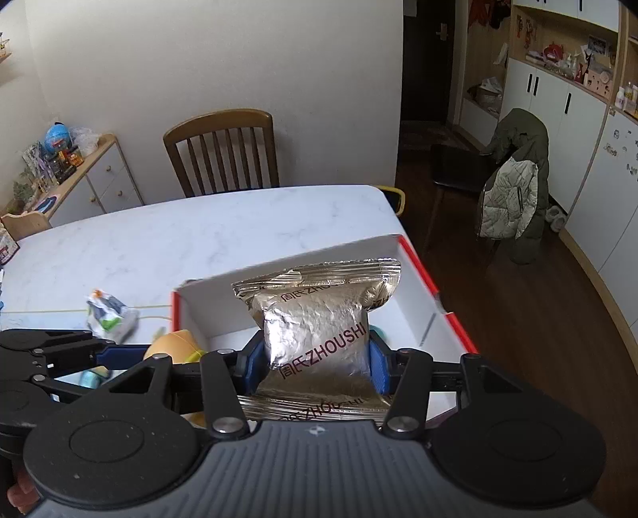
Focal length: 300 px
### Distance between the spot at (495, 118) and the spot at (230, 195) please
(Unit: cm) Leave out the unit.
240.4

### Please tell me whether the spot at (63, 220) or the spot at (221, 175) is farther from the camera.
spot at (221, 175)

### What is the distance between the camera and the spot at (230, 195), in cm? Leave out the unit.
62.8

### Of the spot at (495, 118) and the spot at (424, 226), which one is farther from the camera?
spot at (495, 118)

### Is the distance from the camera to the spot at (449, 210) greater than the distance to the spot at (325, 387)? Write 1 for yes and 0 for no.
1

### How far do you reckon the spot at (325, 387) is from the spot at (63, 220), in cm? Leave out the unit.
107.8

### I'd like to know the distance between the spot at (424, 226) and the spot at (221, 175). (Unit: cm) Leave out the unit.
115.0

